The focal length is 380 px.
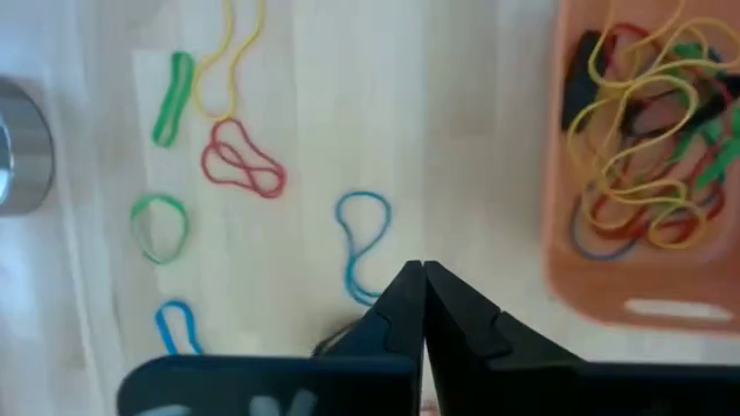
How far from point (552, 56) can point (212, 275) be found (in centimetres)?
30.4

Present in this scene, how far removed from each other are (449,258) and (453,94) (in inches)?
4.55

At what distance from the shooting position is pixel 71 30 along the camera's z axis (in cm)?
31.3

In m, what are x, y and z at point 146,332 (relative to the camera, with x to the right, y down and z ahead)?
(-0.204, 0.114, 0.345)

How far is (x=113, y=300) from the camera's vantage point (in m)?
0.35

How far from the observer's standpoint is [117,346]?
35.5 cm

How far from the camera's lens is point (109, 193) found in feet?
1.08

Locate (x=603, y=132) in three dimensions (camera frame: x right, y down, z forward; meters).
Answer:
(0.148, -0.048, 0.236)

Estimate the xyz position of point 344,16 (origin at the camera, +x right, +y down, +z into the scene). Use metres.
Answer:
(-0.018, -0.133, 0.264)

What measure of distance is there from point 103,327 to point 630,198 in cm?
45.0

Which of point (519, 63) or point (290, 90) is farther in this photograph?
point (290, 90)

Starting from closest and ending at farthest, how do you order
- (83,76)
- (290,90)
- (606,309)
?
(606,309)
(290,90)
(83,76)

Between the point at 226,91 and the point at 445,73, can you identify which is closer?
the point at 445,73

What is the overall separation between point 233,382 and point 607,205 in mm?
266

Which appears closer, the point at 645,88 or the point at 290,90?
the point at 645,88

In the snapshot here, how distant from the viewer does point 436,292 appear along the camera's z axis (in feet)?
0.27

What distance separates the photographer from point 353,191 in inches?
11.10

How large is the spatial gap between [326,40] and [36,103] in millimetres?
268

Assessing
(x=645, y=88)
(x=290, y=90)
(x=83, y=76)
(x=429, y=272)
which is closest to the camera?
(x=429, y=272)

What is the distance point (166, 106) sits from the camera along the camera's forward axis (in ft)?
1.00

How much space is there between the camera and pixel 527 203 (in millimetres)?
256

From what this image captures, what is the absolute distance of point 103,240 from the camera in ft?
1.11

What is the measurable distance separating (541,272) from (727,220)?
11.1 centimetres
